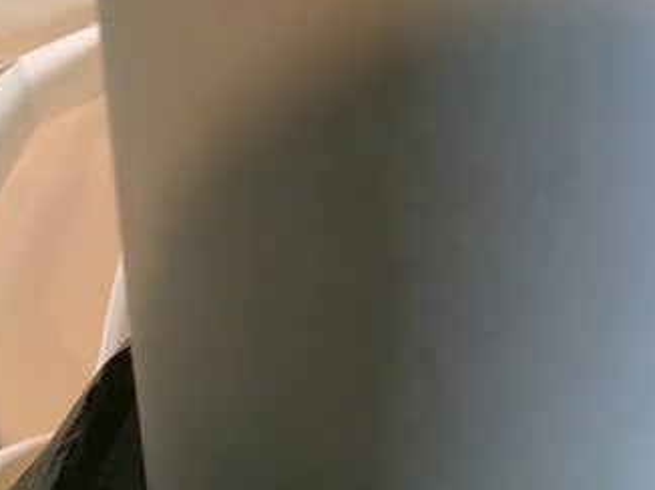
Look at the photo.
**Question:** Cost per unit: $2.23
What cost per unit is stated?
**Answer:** The stated cost per unit is $2.23.

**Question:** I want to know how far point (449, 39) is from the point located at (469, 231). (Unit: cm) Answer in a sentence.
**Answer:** I'd say 1.1 centimeters.

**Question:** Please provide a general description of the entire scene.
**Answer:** A blurry, smooth surface fills most of the view, shifting from brownish grey to bluish grey with a dark shadow across it. Along the left side, part of a tan area with curved white edges is visible. A dark object appears in the lower left corner.

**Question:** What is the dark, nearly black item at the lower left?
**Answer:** An unidentified dark object with a slanted edge

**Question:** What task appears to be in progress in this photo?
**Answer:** The task cannot be determined, because a close, blurry surface blocks most of the view.

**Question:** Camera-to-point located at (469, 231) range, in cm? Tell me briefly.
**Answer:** About 4.9 centimeters.

